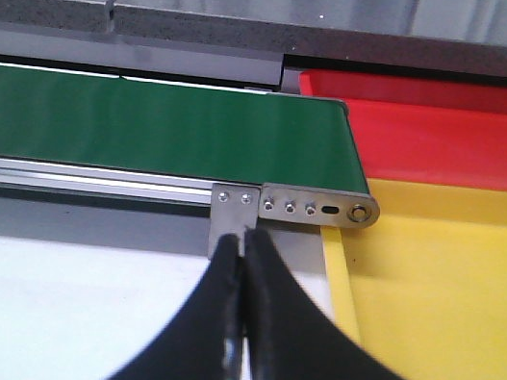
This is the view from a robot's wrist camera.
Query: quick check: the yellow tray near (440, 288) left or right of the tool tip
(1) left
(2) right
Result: 2
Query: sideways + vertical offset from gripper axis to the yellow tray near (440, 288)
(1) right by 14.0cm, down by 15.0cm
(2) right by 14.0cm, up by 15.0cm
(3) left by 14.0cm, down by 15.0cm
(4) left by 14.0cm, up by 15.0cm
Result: 1
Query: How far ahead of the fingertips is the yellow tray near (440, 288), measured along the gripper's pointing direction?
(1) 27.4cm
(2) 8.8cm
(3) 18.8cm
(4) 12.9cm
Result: 3
